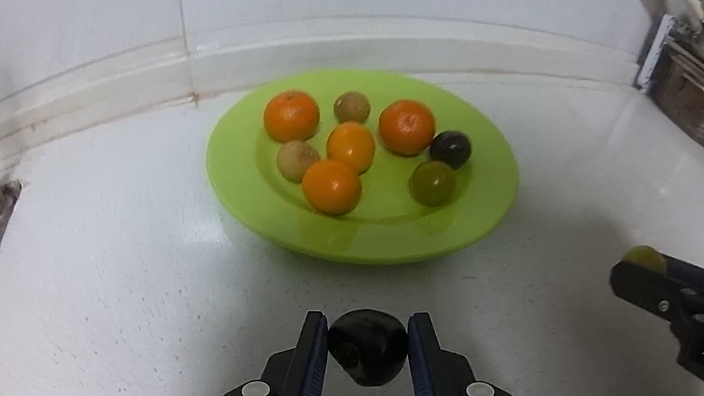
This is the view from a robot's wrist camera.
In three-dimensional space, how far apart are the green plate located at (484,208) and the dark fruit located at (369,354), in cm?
~13.8 centimetres
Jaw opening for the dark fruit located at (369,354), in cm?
~2.4 centimetres
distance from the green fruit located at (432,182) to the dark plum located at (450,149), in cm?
~3.9 centimetres
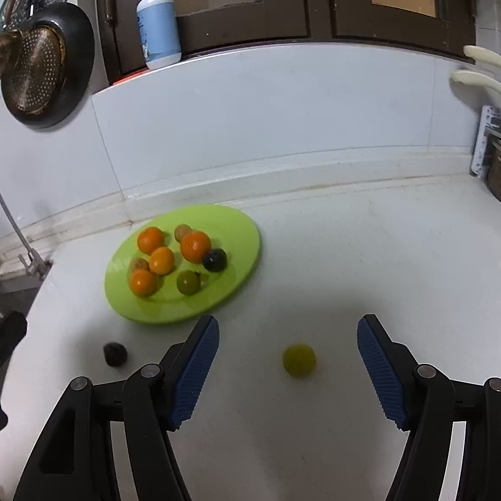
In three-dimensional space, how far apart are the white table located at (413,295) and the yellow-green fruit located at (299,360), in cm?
~14.6 centimetres
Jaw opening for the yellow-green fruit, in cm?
~2.9 centimetres
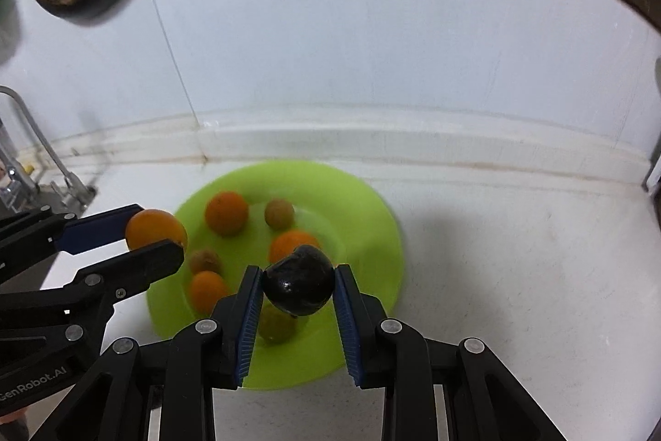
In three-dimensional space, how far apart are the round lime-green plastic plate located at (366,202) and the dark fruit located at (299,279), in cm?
~15.2 centimetres
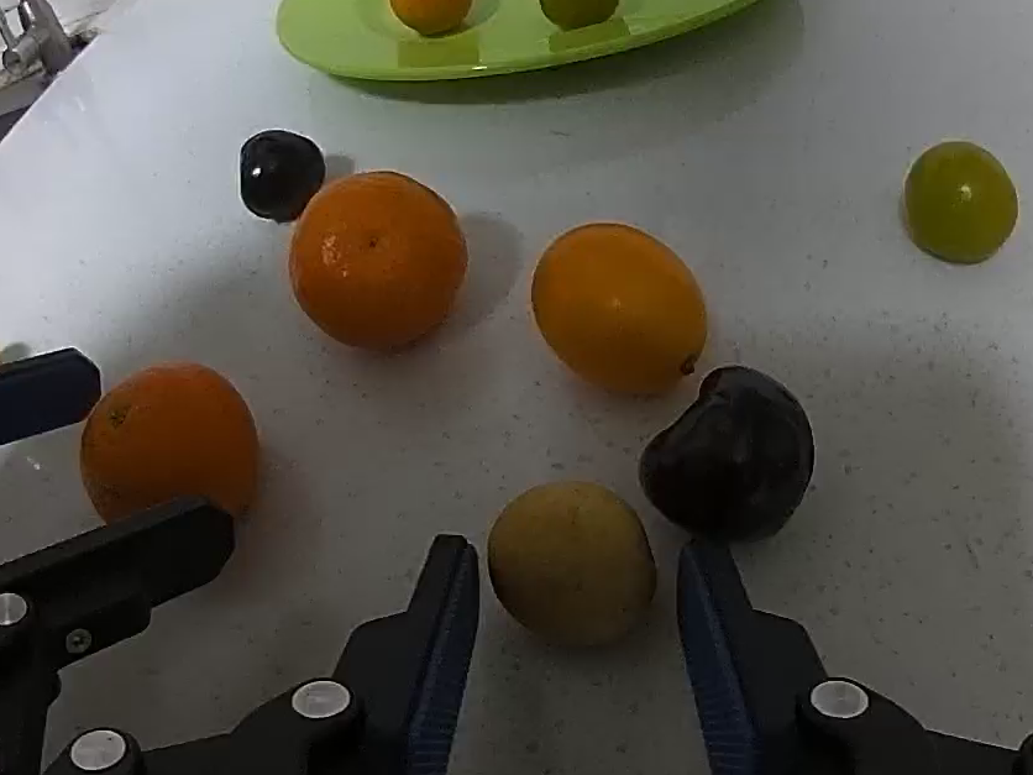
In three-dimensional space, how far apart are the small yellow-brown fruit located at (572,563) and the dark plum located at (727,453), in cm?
~3.1 centimetres
